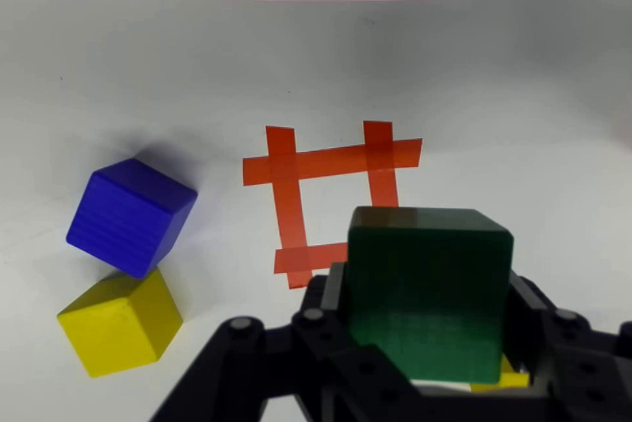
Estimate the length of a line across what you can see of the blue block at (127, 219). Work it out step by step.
Real span ~ 6.8 cm
Opposite edges: (105, 262), (154, 168)
Span in pixels = sqrt((154 - 105)**2 + (262 - 168)**2) = 106 px
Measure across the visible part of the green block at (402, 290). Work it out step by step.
Real span ~ 5.2 cm
Opposite edges: (343, 284), (505, 301)
Span in pixels = sqrt((505 - 343)**2 + (301 - 284)**2) = 163 px
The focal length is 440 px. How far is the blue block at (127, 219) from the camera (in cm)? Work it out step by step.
Distance from the camera = focal length * real span / span in pixels = 440 * 6.8 / 106 = 28.2 cm
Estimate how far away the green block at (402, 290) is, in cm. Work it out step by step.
Distance from the camera = focal length * real span / span in pixels = 440 * 5.2 / 163 = 14.0 cm
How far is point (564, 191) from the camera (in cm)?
29.9
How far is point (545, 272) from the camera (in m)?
0.32
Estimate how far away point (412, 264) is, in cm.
14.1
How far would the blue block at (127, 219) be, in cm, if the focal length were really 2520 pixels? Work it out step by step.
Distance from the camera = focal length * real span / span in pixels = 2520 * 6.8 / 106 = 161.7 cm
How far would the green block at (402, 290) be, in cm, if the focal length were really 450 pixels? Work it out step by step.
Distance from the camera = focal length * real span / span in pixels = 450 * 5.2 / 163 = 14.4 cm
